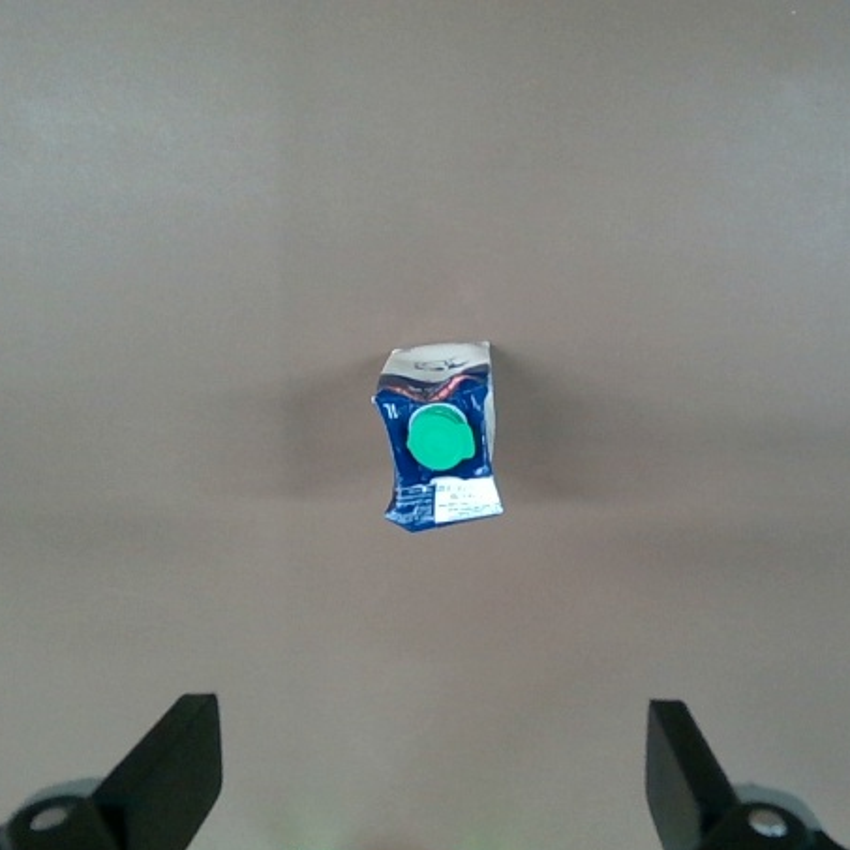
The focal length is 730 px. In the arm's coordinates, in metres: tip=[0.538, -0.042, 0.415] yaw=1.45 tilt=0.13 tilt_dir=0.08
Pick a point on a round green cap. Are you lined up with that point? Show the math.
Round green cap: pixel (440, 441)
Where the gripper would land: (453, 464)
Error right in the image ~ -0.007 m
Error up in the image ~ 0.012 m
Image right, in the arm's axes = (cos(yaw), sin(yaw)) = (cos(1.45), sin(1.45)) = (0.121, 0.993)
Image up, in the arm's axes = (-sin(yaw), cos(yaw)) = (-0.993, 0.121)
Move = error right * image right + error up * image up = -0.007 * (0.121, 0.993) + 0.012 * (-0.993, 0.121) = (-0.013, -0.005) m
Target = tip + move = (0.538, -0.042) + (-0.013, -0.005) = (0.525, -0.047) m
Length of the move = sqrt((-0.013)**2 + (-0.005)**2) = 0.014 m
Lined up (within 0.02 m)? 0.014 < 0.02, so yes
